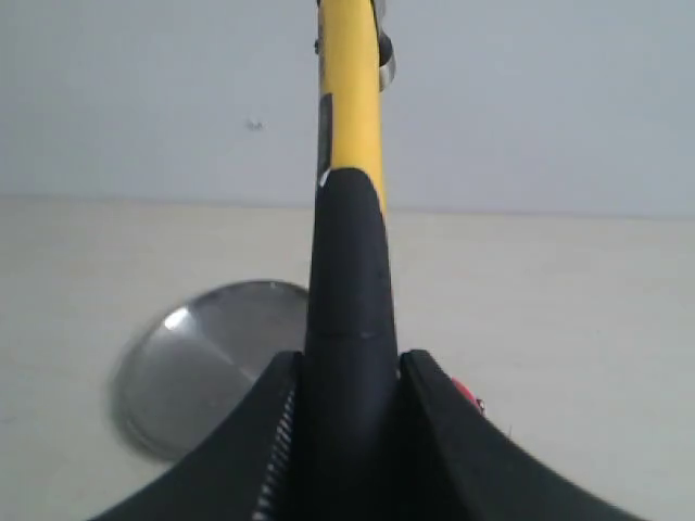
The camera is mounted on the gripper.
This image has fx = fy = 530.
The handle seen at x=350, y=262 is it farther from camera than the surface at x=629, y=27? True or false? -> False.
How far into the scene is the surface at x=652, y=90, counting from the camera? -> In camera coordinates, the surface at x=652, y=90 has a depth of 47.8 cm.
What's the camera depth reading for the surface at x=196, y=484? -> By my estimate, the surface at x=196, y=484 is 6.9 cm from the camera.
The surface at x=342, y=215 from the surface at x=624, y=455, distance? -> The 3D distance between the surface at x=342, y=215 and the surface at x=624, y=455 comes to 36.8 cm.
Depth check: which is nearer the camera, the surface at x=342, y=215 or the surface at x=253, y=395? -> From the camera's viewpoint, the closer of the surface at x=342, y=215 and the surface at x=253, y=395 is the surface at x=253, y=395.
Compute the depth of the surface at x=624, y=455 in camera coordinates. -> The distance between the camera and the surface at x=624, y=455 comes out to 38.2 cm.
Would you say the surface at x=177, y=151 lies more than 100 cm from where the camera is? True or false? -> False.
